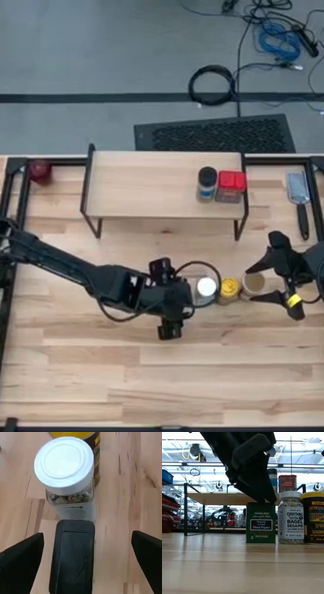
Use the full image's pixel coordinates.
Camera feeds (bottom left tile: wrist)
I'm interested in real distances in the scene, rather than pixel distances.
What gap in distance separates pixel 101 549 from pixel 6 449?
24.9 cm

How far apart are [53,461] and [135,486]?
144mm

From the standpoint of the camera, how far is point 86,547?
11.2cm

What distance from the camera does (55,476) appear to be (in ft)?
0.34

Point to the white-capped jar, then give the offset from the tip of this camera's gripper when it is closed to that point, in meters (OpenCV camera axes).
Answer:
(65, 465), offset (-0.017, -0.055, -0.002)

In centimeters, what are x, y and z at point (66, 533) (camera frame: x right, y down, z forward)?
(-1.2, 1.6, 11.6)

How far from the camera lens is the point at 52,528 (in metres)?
0.21

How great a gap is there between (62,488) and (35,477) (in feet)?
0.51

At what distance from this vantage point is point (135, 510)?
0.20m

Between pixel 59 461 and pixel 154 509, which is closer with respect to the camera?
pixel 59 461

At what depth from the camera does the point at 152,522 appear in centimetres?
19.4

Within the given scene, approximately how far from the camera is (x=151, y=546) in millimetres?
84

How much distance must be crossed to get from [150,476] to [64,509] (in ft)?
0.49

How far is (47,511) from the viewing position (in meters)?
0.21

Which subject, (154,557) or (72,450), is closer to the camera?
(154,557)

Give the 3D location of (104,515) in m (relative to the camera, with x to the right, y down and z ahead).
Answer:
(0.033, 0.003, 0.204)

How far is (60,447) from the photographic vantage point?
11.3 cm

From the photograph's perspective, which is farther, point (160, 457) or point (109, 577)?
point (160, 457)
